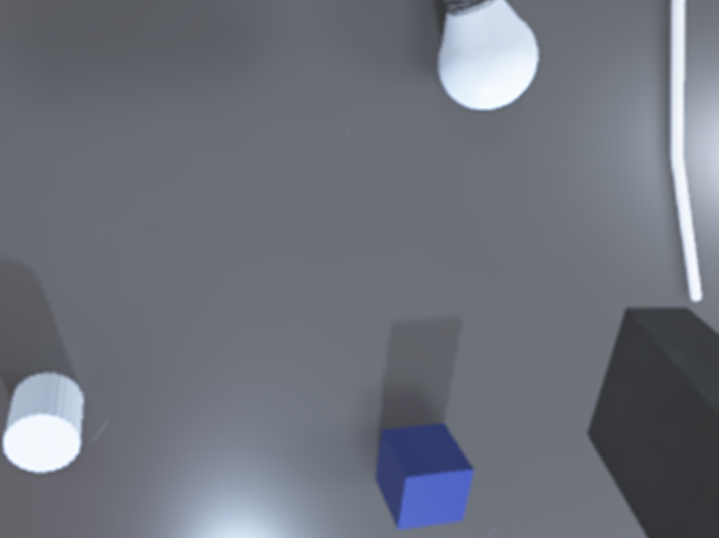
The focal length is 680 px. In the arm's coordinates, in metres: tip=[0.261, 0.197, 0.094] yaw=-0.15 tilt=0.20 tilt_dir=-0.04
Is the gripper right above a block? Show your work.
Block: pixel (422, 475)
Going straight down, the gripper lands at: (188, 126)
Gap right in the picture ≈ 0.077 m
Gap up in the picture ≈ -0.125 m
Picture right, in the arm's axes = (cos(yaw), sin(yaw)) = (cos(-0.15), sin(-0.15)) = (0.989, -0.149)
Picture up, in the arm's axes = (-sin(yaw), cos(yaw)) = (0.149, 0.989)
Move = gap right × picture right + gap up × picture up = 0.077 × (0.989, -0.149) + (-0.125) × (0.149, 0.989) = (0.058, -0.135) m
Goal = tip + move = (0.261, 0.197) + (0.058, -0.135) = (0.319, 0.062) m
Length of the move = √(0.058² + (-0.135)²) = 0.147 m
Lined up (within 0.02 m)? 0.147 ≥ 0.02, so no
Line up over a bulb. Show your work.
Bulb: pixel (481, 32)
Going straight down, the gripper lands at: (188, 126)
Gap right in the picture ≈ 0.077 m
Gap up in the picture ≈ 0.028 m
Picture right, in the arm's axes = (cos(yaw), sin(yaw)) = (cos(-0.15), sin(-0.15)) = (0.989, -0.149)
Picture up, in the arm's axes = (-sin(yaw), cos(yaw)) = (0.149, 0.989)
Move = gap right × picture right + gap up × picture up = 0.077 × (0.989, -0.149) + 0.028 × (0.149, 0.989) = (0.080, 0.016) m
Goal = tip + move = (0.261, 0.197) + (0.080, 0.016) = (0.341, 0.213) m
Length of the move = √(0.080² + 0.016²) = 0.082 m
Lined up before moving (within 0.02 m)? 0.082 ≥ 0.02, so no
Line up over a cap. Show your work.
Cap: pixel (43, 422)
Going straight down, the gripper lands at: (188, 126)
Gap right in the picture ≈ -0.051 m
Gap up in the picture ≈ -0.085 m
Picture right, in the arm's axes = (cos(yaw), sin(yaw)) = (cos(-0.15), sin(-0.15)) = (0.989, -0.149)
Picture up, in the arm's axes = (-sin(yaw), cos(yaw)) = (0.149, 0.989)
Move = gap right × picture right + gap up × picture up = -0.051 × (0.989, -0.149) + (-0.085) × (0.149, 0.989) = (-0.063, -0.076) m
Goal = tip + move = (0.261, 0.197) + (-0.063, -0.076) = (0.198, 0.121) m
Length of the move = √((-0.063)² + (-0.076)²) = 0.099 m
Lined up before moving (within 0.02 m)? 0.099 ≥ 0.02, so no
